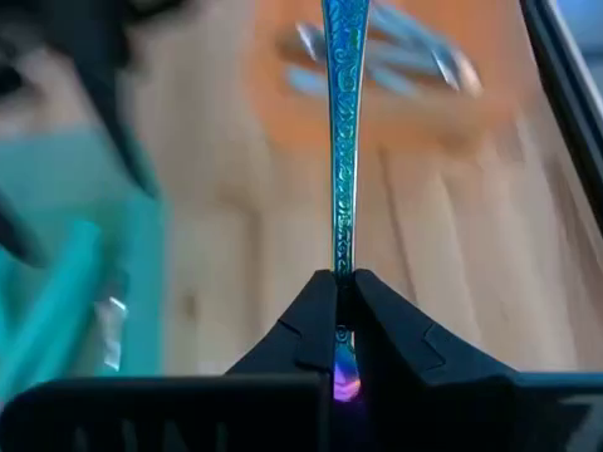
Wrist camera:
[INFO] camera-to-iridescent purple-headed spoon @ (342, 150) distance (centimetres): 10.1
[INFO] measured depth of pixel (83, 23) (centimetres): 14.2
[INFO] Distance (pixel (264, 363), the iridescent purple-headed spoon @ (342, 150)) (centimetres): 5.8
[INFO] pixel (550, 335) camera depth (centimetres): 24.2
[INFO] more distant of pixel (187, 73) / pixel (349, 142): pixel (187, 73)
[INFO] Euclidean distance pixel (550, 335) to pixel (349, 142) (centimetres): 21.8
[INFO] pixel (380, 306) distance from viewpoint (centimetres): 8.2
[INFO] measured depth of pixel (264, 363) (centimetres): 6.2
